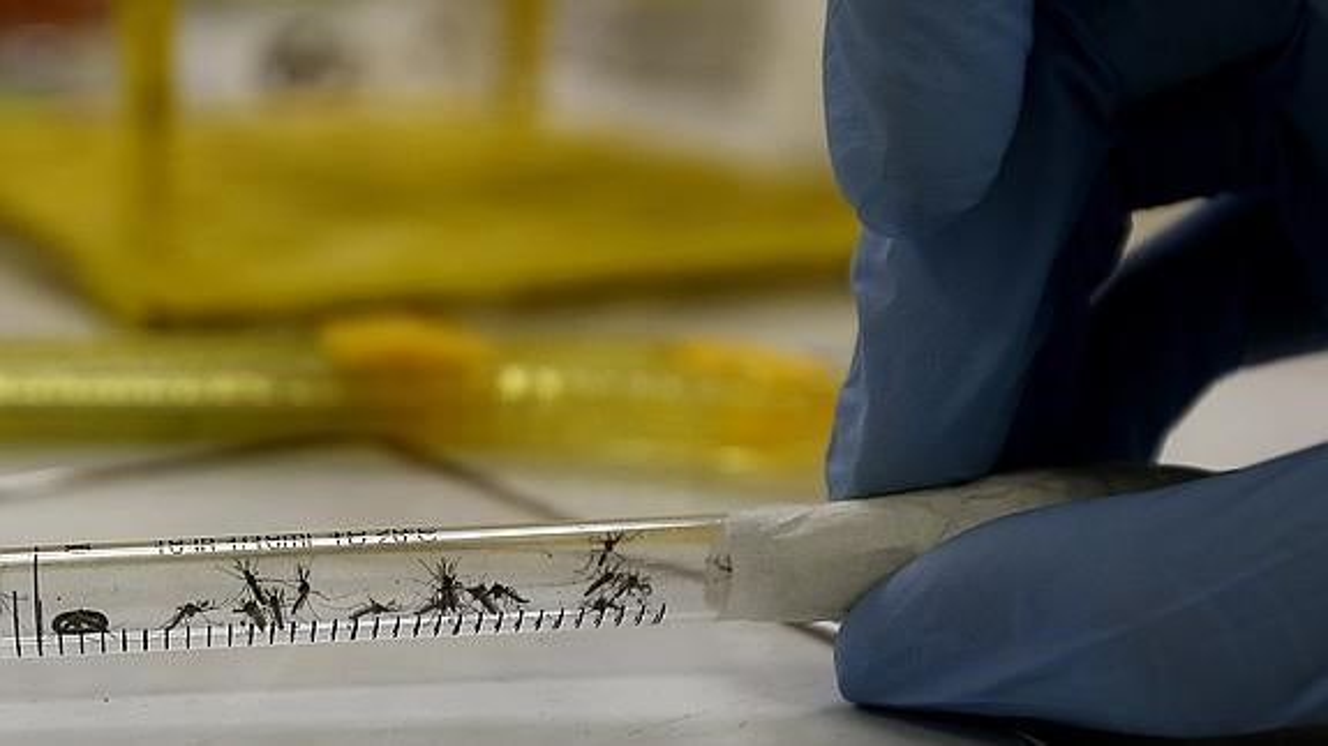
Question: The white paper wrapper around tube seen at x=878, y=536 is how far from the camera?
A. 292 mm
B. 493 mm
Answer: A

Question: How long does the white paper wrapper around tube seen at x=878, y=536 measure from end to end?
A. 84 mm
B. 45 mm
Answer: B

